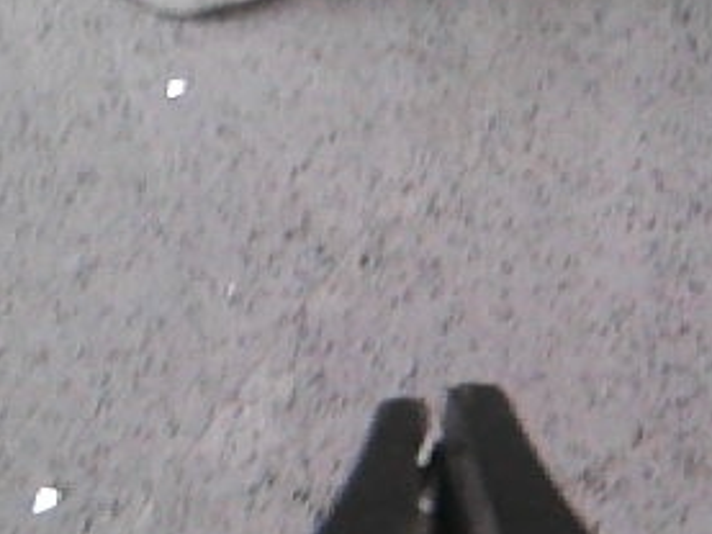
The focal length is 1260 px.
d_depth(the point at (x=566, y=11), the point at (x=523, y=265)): 6.4cm
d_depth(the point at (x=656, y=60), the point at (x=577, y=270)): 4.9cm
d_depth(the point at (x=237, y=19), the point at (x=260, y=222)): 5.7cm
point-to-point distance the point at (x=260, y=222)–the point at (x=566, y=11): 12.1cm
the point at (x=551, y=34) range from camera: 37.6cm
